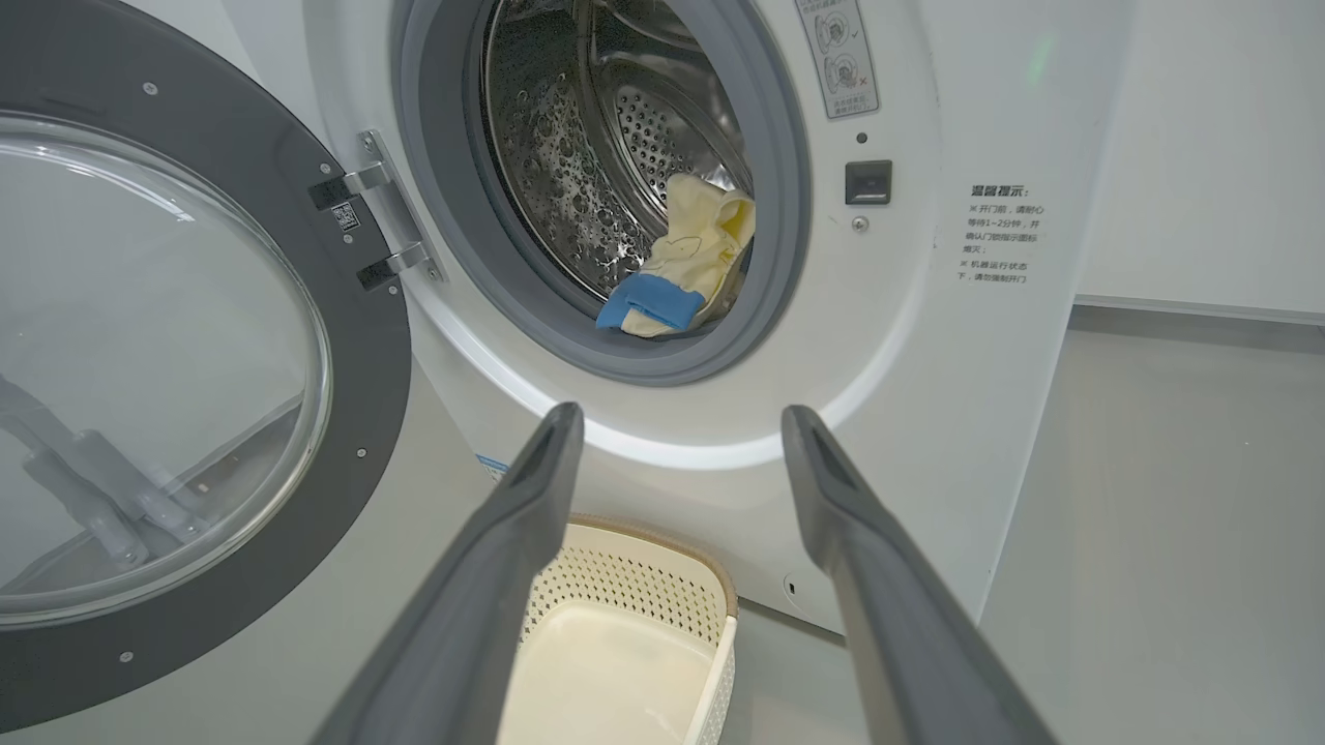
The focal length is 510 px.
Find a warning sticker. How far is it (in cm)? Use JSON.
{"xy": [849, 76], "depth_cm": 21.6}
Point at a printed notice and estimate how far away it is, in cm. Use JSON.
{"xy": [1000, 231], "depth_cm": 20.8}
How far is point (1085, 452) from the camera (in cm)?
60.5
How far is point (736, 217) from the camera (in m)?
0.40
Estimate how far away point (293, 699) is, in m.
0.54
